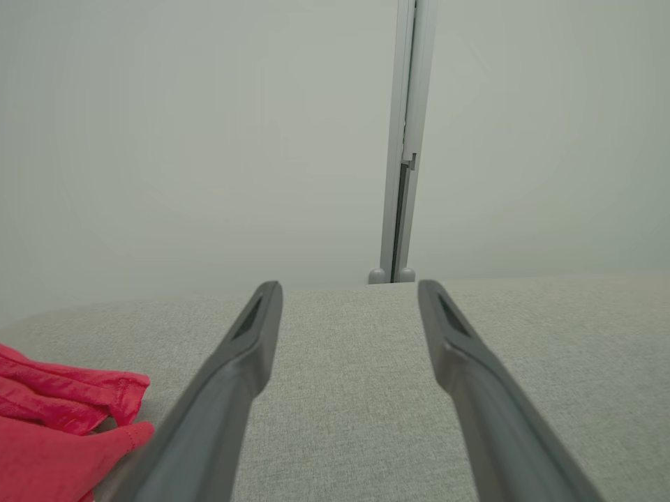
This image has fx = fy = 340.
**How far off is the spot at [423, 137] from whoever took this picture?
(A) 131 cm (B) 38 cm (C) 20 cm (D) 70 cm**
D

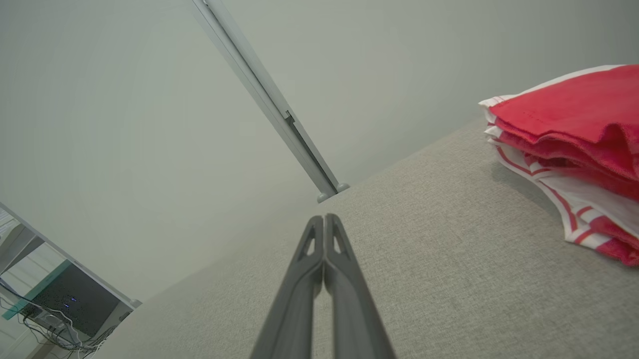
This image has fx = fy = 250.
**How far off is the spot at [290, 62] from whoever took this picture?
(A) 60 cm (B) 125 cm (C) 29 cm**
A

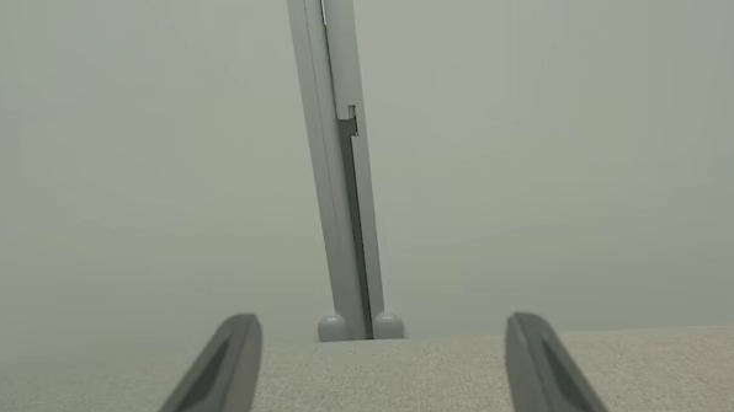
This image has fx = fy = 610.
**How far off is the spot at [567, 91] from whoever took this picture?
(A) 67 cm (B) 40 cm**
A

